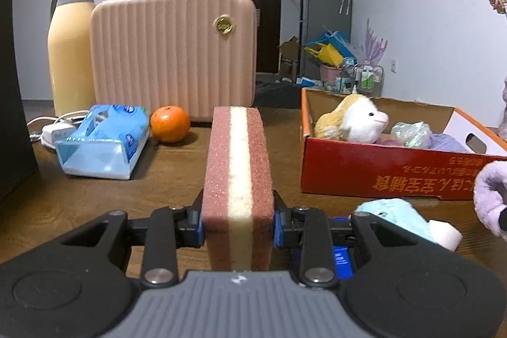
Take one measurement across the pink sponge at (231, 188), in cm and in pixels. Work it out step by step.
Physical size ≈ 3.1 cm
Opposite edges: (203, 187), (272, 190)
Size in pixels = sqrt((272 - 203)^2 + (190 - 187)^2) = 69 px
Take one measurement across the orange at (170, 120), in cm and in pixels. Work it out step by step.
Physical size ≈ 5.9 cm
Opposite edges: (170, 105), (170, 143)
Size in pixels = 143 - 105 = 38 px
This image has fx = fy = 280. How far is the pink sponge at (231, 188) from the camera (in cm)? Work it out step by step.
Depth = focal length * physical size / size in pixels = 280 * 3.1 / 69 = 12.6 cm
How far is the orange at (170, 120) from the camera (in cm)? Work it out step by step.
Depth = focal length * physical size / size in pixels = 280 * 5.9 / 38 = 43.5 cm
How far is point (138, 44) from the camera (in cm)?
43.4
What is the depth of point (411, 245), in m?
0.072
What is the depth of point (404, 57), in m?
1.511
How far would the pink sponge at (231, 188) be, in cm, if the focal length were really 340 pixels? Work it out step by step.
Depth = focal length * physical size / size in pixels = 340 * 3.1 / 69 = 15.3 cm
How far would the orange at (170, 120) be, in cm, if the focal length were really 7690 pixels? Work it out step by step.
Depth = focal length * physical size / size in pixels = 7690 * 5.9 / 38 = 1194.0 cm
